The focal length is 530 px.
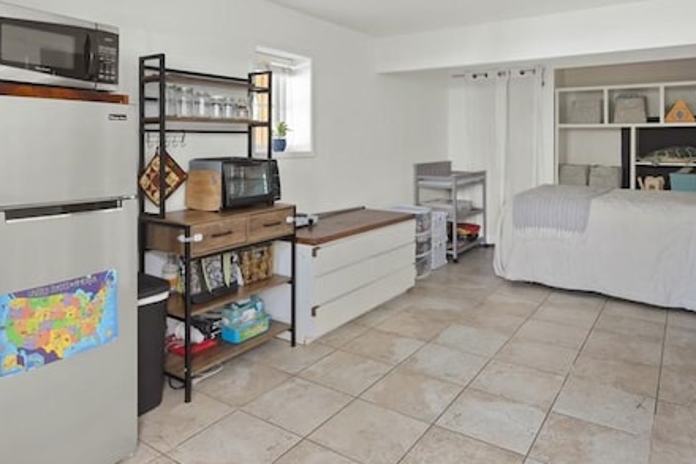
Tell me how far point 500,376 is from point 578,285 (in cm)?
192

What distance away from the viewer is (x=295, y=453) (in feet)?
7.53

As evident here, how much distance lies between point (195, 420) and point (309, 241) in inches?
50.8

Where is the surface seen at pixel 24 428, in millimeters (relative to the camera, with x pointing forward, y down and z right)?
(1876, 675, -1117)

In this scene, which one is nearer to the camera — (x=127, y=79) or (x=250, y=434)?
(x=250, y=434)

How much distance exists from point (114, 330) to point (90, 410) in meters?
0.31

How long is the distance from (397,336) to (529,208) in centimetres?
191

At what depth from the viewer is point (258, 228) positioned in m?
3.13

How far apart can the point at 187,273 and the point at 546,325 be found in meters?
2.55

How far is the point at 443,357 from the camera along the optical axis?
329 centimetres

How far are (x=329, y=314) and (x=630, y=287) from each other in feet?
8.11

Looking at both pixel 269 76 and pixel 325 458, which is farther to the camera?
pixel 269 76

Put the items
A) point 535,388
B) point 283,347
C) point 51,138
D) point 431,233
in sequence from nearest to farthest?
point 51,138 → point 535,388 → point 283,347 → point 431,233

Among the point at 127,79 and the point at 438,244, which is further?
the point at 438,244

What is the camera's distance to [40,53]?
199cm

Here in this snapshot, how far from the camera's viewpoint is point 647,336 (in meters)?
3.64

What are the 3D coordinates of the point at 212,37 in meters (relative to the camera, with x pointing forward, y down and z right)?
(3.42, -1.27, -0.88)

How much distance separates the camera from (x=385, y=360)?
3244 mm

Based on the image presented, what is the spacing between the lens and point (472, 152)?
6.52 metres

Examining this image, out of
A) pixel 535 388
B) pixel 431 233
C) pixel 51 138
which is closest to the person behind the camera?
pixel 51 138

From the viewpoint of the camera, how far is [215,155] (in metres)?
3.47

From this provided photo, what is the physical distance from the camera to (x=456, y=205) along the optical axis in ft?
19.1

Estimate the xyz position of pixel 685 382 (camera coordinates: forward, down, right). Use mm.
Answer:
(2944, 813, 1836)
